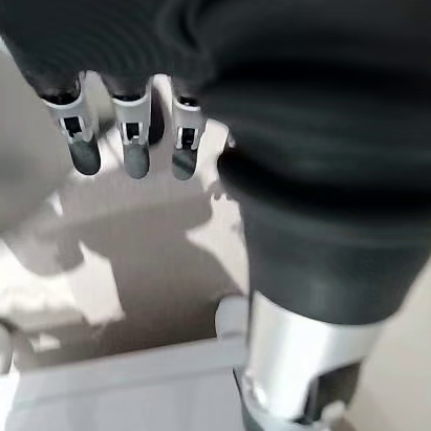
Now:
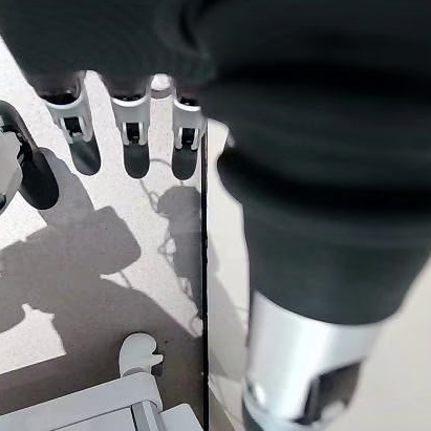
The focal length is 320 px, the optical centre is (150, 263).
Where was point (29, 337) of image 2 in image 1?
[124, 288]
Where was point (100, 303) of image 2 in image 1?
[197, 259]
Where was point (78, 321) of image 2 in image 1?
[173, 276]
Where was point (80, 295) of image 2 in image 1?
[177, 249]
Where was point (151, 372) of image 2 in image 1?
hidden
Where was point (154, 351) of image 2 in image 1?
hidden
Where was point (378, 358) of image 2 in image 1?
out of view
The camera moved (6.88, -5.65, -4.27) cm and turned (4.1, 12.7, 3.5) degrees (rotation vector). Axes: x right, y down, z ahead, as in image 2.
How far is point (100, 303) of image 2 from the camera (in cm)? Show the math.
Match in image 1: (197, 259)
Lens distortion: small
Corrected for the turn = (197, 259) rotated by (-4.1, -12.7, -3.5) degrees = (126, 281)
Disparity in x = 126 − 100 = 26 px
Pixels from centre = 126 − 150 = -24 px
Depth = (focal length × move right − pixels from centre × move ahead) / disparity = (320 × 6.88 − (-24) × (-4.27)) / 26 = (2201.6 − 102.48) / 26 = 2099.12 / 26 = 80.7 cm
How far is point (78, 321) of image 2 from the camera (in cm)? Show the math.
Match in image 1: (173, 276)
Lens distortion: small
Corrected for the turn = (173, 276) rotated by (-4.1, -12.7, -3.5) degrees = (103, 300)
Disparity in x = 103 − 78 = 25 px
Pixels from centre = 103 − 150 = -47 px
Depth = (focal length × move right − pixels from centre × move ahead) / disparity = (320 × 6.88 − (-47) × (-4.27)) / 25 = (2201.6 − 200.69) / 25 = 2000.91 / 25 = 80.0 cm
